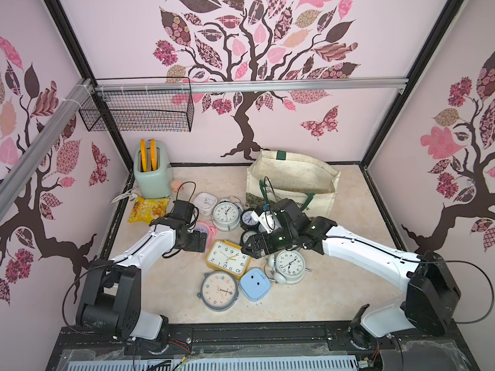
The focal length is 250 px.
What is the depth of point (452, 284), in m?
0.457
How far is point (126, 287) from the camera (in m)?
0.434
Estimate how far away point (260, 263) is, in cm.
90.8
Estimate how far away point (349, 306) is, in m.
0.826
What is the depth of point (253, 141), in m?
1.196
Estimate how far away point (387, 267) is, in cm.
46.9
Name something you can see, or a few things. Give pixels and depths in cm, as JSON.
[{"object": "canvas tote bag green handles", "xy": [275, 176], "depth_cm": 104.0}, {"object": "black base rail", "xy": [315, 335], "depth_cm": 76.6}, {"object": "large white twin bell clock", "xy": [288, 265], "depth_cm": 86.3}, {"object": "white toaster power cable", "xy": [124, 194], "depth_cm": 107.7}, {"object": "grey round pastel clock", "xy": [219, 290], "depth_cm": 81.8}, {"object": "mint green toaster", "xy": [158, 184], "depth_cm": 101.9}]
